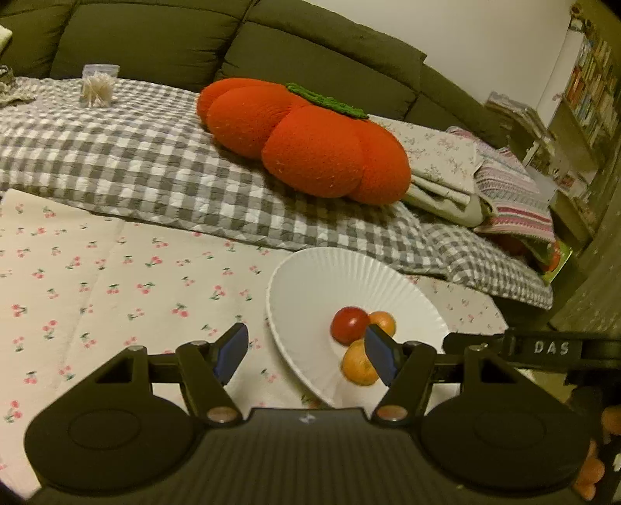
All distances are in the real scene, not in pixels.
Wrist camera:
Going straight from point (184, 107) to point (228, 472) covers 61.7cm.
From the lens, point (333, 311) is about 29.6cm away.
Looking through the camera, point (266, 238) is about 33.2cm away.
Point (228, 472) appears at a camera distance of 4.2cm.
The camera is separated from point (184, 107) by 49.2cm.
The photo places point (443, 262) at a depth of 43.6cm.
